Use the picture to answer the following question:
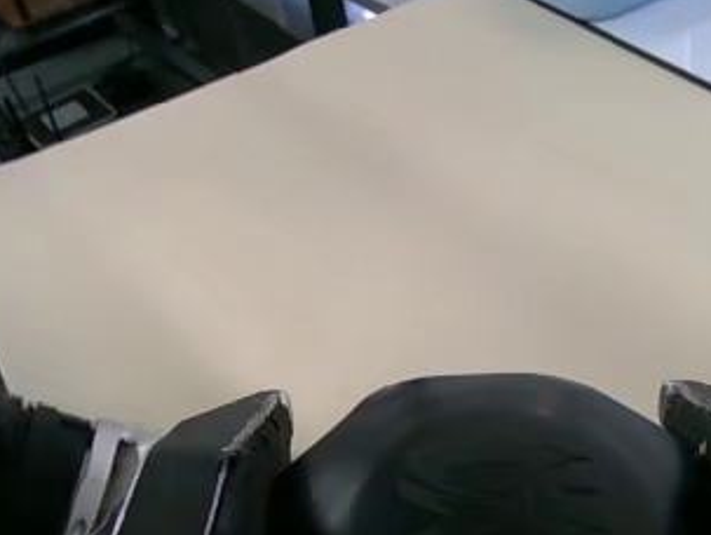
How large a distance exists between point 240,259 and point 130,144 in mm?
206

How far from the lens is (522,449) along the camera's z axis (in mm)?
79

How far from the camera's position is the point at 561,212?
1.935 feet

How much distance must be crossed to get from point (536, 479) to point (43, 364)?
535 millimetres

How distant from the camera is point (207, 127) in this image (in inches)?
29.99

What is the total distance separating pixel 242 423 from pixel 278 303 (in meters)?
0.49

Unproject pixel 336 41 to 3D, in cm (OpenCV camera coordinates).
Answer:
(-1.6, -19.8, 84.1)

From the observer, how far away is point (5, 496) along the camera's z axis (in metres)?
0.32

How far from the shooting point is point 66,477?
0.33 meters

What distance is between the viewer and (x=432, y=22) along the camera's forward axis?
0.84m

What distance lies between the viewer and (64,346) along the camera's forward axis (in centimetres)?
57.9

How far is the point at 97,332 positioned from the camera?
1.916 ft

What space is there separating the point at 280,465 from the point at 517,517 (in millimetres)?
28

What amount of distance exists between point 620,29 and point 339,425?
0.72 metres

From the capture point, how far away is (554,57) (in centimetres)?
74.7

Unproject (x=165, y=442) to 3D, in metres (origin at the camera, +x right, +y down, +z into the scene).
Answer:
(-0.017, 0.015, 0.081)

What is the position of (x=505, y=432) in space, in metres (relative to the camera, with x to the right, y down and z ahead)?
(0.013, 0.015, 0.081)
